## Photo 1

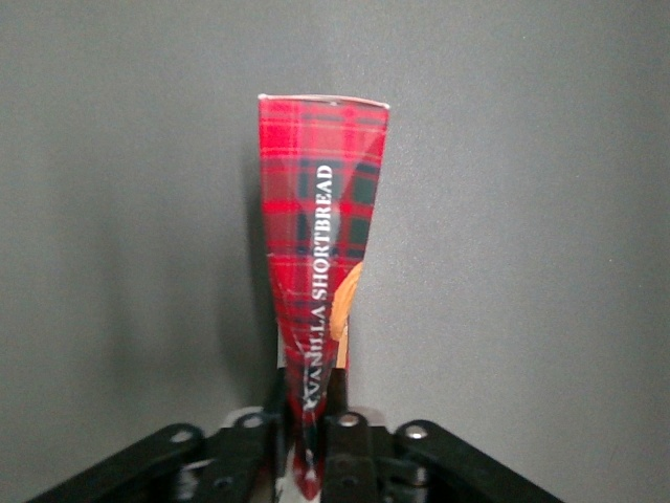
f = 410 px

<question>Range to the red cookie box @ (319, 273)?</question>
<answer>Roughly 124 mm</answer>
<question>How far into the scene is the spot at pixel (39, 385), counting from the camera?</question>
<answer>Roughly 222 mm</answer>
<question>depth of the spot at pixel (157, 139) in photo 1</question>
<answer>Roughly 221 mm</answer>
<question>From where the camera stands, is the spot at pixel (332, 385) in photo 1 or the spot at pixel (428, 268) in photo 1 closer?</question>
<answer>The spot at pixel (332, 385) in photo 1</answer>
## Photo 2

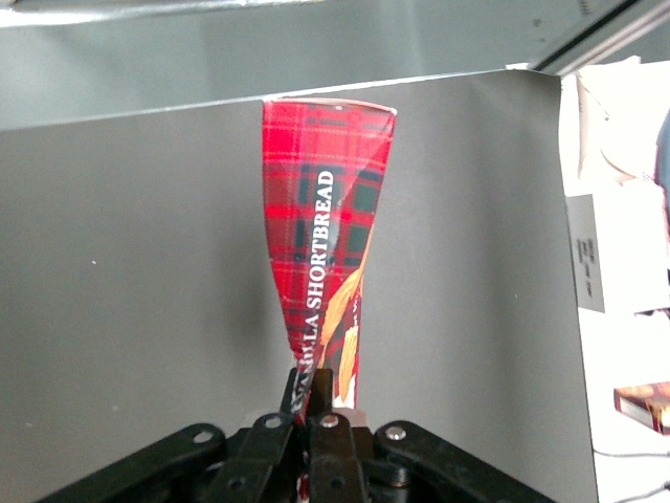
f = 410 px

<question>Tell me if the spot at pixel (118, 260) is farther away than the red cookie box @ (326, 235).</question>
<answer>Yep</answer>
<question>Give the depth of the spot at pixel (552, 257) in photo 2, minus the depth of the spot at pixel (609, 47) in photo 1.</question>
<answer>358 mm</answer>
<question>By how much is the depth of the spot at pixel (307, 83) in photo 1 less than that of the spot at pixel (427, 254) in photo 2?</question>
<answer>357 mm</answer>
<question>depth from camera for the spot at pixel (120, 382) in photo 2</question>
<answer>Roughly 556 mm</answer>
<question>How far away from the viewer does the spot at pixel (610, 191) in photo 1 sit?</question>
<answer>Roughly 247 mm</answer>
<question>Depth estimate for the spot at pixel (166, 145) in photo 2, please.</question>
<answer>Roughly 551 mm</answer>
